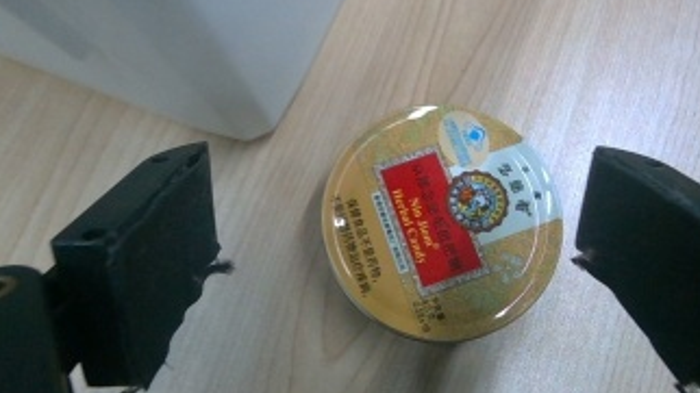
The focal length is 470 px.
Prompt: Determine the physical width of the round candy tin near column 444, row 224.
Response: ~6.7 centimeters

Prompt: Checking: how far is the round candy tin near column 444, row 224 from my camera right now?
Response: ~13.5 centimeters

